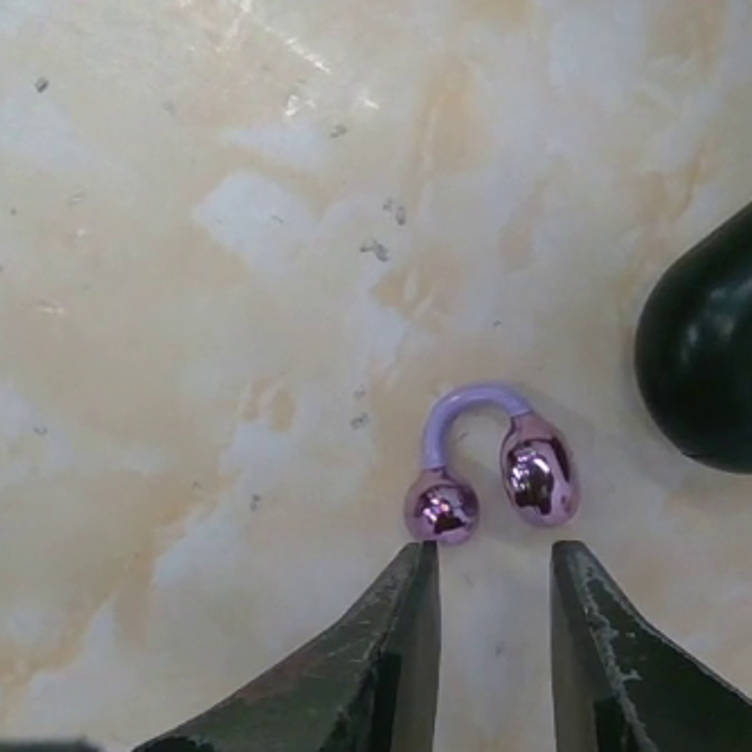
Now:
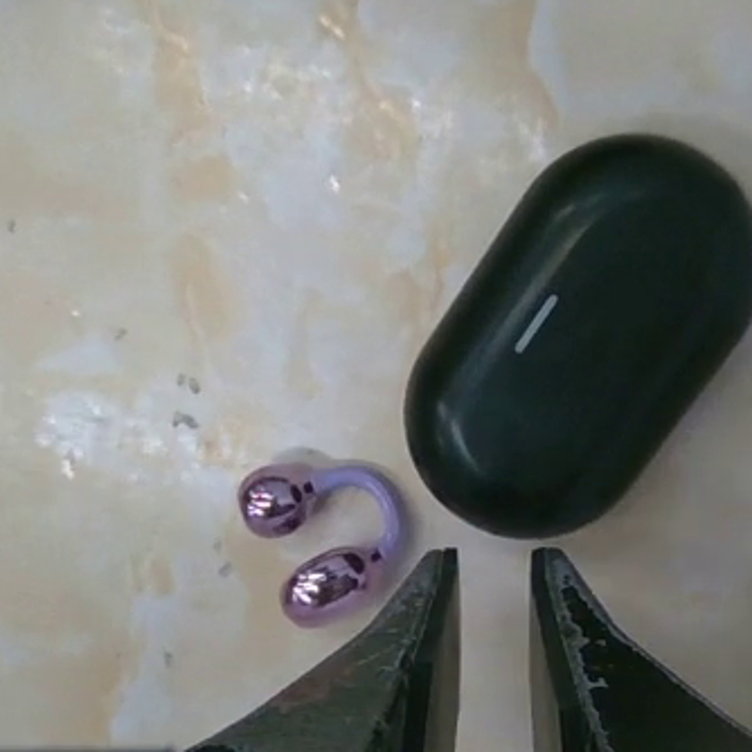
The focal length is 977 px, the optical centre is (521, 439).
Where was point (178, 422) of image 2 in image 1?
[368, 249]
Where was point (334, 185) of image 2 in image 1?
[624, 63]
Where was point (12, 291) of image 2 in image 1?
[228, 40]
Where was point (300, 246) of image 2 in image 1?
[568, 111]
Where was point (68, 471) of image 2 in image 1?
[219, 266]
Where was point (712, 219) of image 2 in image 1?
out of view
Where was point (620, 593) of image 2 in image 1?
[738, 542]
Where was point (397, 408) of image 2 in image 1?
[602, 306]
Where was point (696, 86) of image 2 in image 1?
out of view
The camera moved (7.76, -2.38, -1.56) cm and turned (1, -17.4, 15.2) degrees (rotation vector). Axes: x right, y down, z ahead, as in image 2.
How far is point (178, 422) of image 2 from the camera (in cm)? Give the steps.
Match in image 1: (368, 249)
Lens distortion: small
Corrected for the turn = (368, 249) rotated by (-1, 17.4, -15.2) degrees = (622, 275)
Disparity in x = 622 - 178 = 444 px
Pixels from centre = 622 - 521 = 101 px
Depth = (focal length · move right - pixels from centre · move ahead) / disparity = (977 · 7.76 - 101 · (-1.56)) / 444 = (7581.52 - (-157.56)) / 444 = 7739.08 / 444 = 17.4 cm
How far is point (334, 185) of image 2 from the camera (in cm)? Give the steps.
Match in image 1: (624, 63)
Lens distortion: small
Corrected for the turn = (624, 63) rotated by (-1, 17.4, -15.2) degrees = (827, 3)
Disparity in x = 827 - 334 = 493 px
Pixels from centre = 827 - 521 = 306 px
Depth = (focal length · move right - pixels from centre · move ahead) / disparity = (977 · 7.76 - 306 · (-1.56)) / 493 = (7581.52 - (-477.36)) / 493 = 8058.88 / 493 = 16.3 cm
